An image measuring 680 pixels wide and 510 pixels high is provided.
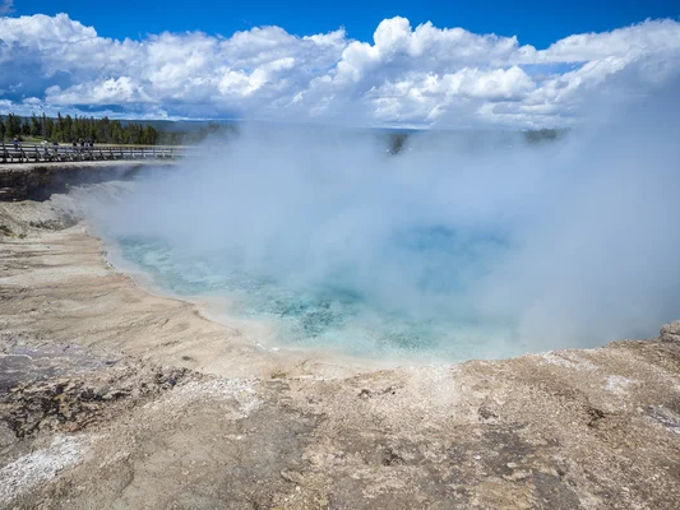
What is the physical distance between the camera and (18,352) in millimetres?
7969

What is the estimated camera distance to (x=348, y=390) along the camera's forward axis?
686cm

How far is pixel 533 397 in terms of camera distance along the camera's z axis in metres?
6.50

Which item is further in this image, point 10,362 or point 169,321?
point 169,321

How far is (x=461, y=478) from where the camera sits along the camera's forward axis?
492 cm

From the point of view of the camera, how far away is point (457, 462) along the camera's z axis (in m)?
5.20

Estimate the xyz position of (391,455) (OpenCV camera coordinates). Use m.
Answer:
(0.61, 2.41, 5.34)

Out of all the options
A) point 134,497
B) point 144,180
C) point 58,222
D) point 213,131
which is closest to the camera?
point 134,497

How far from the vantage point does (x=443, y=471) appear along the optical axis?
5054mm

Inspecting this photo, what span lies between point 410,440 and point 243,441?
2.09 m

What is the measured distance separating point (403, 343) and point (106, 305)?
25.1ft

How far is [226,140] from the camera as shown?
33.1 m

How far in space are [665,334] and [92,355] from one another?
34.6ft

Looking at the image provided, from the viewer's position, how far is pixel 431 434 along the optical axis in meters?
5.77

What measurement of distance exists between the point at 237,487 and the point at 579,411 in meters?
4.60

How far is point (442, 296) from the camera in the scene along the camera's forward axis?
13351 mm

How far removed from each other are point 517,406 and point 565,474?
141 cm

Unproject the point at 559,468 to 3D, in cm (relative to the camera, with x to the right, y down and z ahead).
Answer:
(249, 243, 504)

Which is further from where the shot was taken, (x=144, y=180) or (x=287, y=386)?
(x=144, y=180)

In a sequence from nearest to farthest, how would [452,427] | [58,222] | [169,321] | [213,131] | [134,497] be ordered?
[134,497] < [452,427] < [169,321] < [58,222] < [213,131]

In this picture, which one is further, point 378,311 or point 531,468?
point 378,311

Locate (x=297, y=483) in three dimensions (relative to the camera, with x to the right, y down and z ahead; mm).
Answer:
(-456, 2492, 4865)

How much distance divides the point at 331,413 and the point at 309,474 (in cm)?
128
